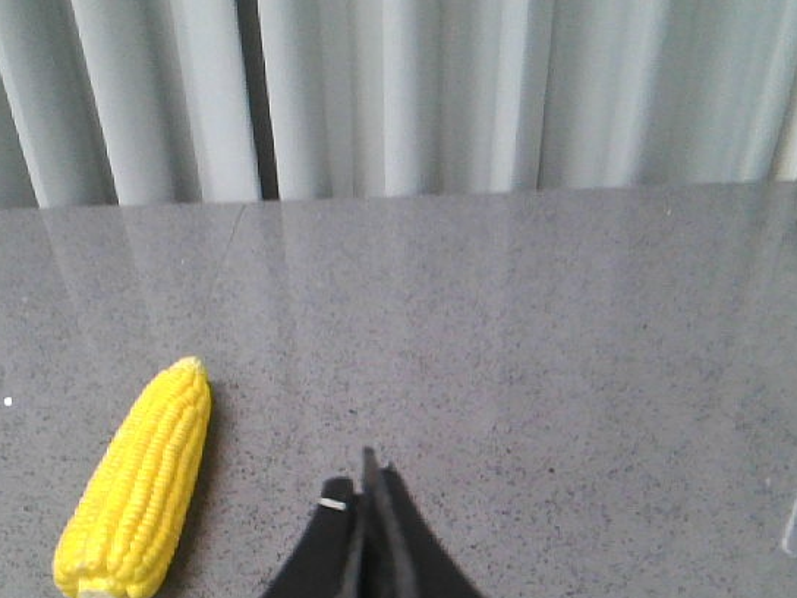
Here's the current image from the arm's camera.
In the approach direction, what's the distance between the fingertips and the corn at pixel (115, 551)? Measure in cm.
Something like 16.8 cm.
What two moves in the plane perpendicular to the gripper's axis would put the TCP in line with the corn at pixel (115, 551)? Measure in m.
Go 0.110 m left and 0.132 m down.
